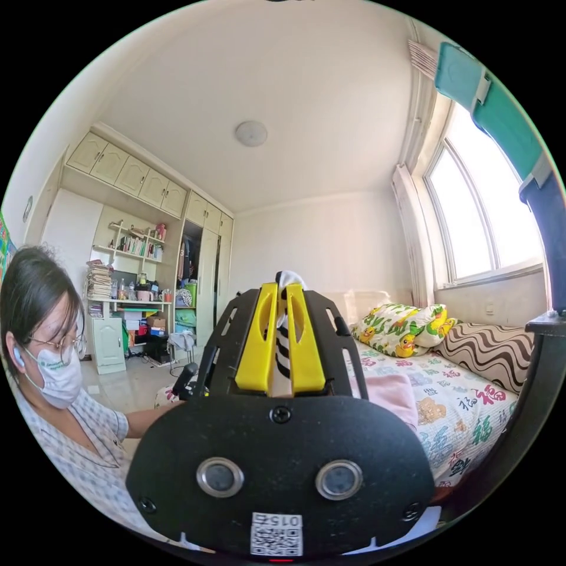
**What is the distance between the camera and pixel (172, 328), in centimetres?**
Close to 223.0cm.

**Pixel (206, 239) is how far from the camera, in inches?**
Its depth is about 116.6in.

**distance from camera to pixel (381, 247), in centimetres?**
264.6cm.

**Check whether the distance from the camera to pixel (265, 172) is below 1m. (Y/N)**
N

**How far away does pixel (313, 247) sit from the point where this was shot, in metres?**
Its depth is about 3.072m.

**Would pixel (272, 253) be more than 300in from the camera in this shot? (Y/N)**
N

